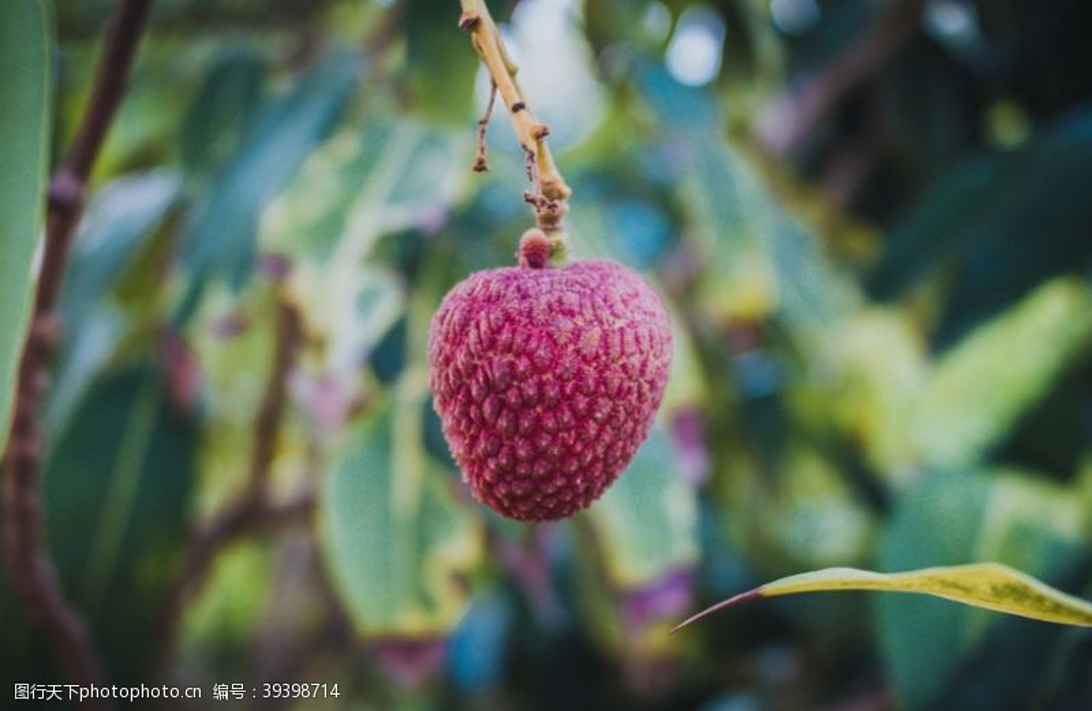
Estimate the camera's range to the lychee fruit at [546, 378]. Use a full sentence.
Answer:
The lychee fruit at [546, 378] sits 20.1 cm from the camera.
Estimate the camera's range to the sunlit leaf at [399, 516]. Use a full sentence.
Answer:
The sunlit leaf at [399, 516] sits 29.2 cm from the camera.
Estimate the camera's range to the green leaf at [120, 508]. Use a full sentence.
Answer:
The green leaf at [120, 508] sits 34.3 cm from the camera.
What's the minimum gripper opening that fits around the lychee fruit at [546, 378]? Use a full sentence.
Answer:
The real width of the lychee fruit at [546, 378] is roughly 3.1 cm.
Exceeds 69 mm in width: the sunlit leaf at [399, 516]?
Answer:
No.
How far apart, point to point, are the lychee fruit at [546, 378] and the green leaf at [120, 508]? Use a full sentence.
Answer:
The 3D distance between the lychee fruit at [546, 378] and the green leaf at [120, 508] comes to 17.3 cm.
